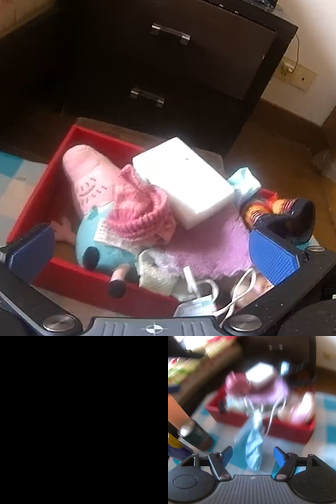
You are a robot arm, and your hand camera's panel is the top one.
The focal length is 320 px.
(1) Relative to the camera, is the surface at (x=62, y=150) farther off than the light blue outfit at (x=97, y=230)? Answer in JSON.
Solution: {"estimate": true}
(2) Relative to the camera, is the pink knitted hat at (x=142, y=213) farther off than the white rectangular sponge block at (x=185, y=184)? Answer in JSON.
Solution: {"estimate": false}
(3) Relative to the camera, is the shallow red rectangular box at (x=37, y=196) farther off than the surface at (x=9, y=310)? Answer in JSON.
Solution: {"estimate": true}
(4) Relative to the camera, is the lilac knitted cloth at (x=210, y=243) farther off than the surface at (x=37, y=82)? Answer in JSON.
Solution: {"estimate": false}
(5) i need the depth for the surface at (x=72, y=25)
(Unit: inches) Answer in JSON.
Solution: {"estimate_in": 27.2}
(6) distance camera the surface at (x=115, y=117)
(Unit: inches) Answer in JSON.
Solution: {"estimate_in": 33.7}
